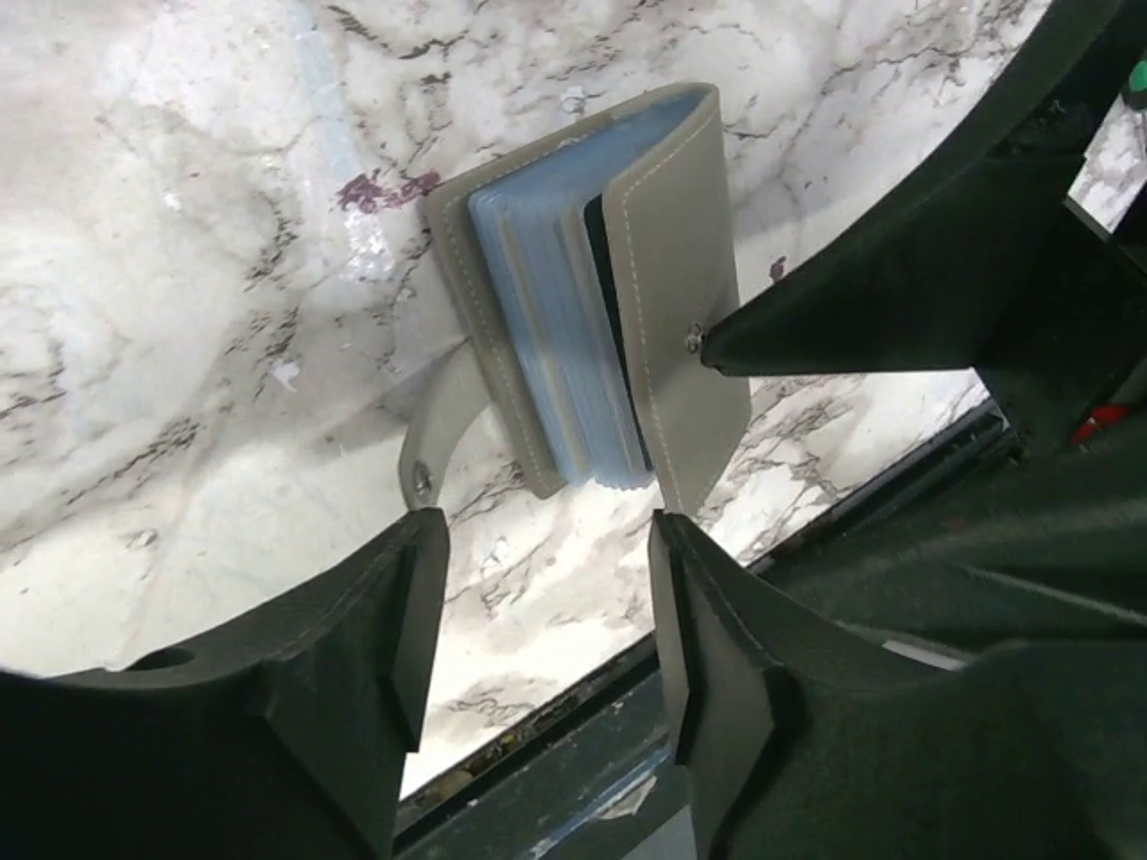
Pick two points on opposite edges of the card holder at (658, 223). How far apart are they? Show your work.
True size ≈ 8.2 cm
Edge pixels: (453, 292), (738, 300)
Size in the image = √((738 - 453)² + (300 - 292)²) = 285 px
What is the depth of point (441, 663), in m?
0.24
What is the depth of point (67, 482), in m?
0.15
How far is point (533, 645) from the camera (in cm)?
26.7
